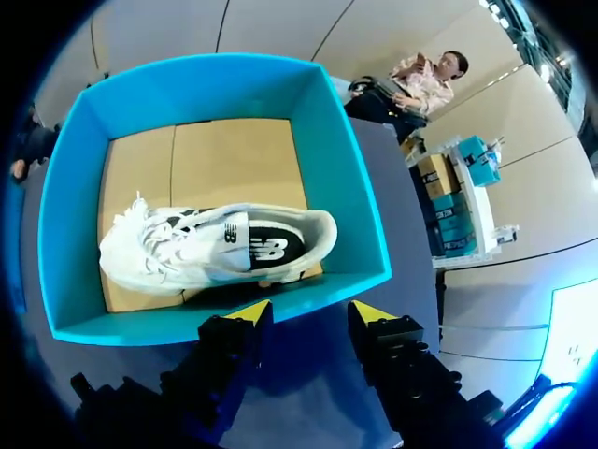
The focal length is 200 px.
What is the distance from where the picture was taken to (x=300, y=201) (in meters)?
0.309

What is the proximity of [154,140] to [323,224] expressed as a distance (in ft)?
0.997

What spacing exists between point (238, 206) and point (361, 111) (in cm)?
106.6

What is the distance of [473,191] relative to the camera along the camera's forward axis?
860 mm

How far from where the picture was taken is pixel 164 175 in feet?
0.735

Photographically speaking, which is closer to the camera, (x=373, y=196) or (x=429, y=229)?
(x=373, y=196)

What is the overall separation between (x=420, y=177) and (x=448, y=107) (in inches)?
45.56

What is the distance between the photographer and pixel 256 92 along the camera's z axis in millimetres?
238

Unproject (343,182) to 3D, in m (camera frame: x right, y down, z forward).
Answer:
(0.036, -0.055, 0.224)

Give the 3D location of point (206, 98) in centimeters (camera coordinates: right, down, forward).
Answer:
(-15.9, -19.6, 21.4)

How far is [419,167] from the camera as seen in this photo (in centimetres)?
118.8

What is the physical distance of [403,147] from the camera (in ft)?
4.669

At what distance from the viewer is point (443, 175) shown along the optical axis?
106.0cm

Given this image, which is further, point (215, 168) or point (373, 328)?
point (215, 168)

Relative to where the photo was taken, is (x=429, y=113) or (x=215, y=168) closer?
(x=215, y=168)

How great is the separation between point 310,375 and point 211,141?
1.350 ft

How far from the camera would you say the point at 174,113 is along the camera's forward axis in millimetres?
212
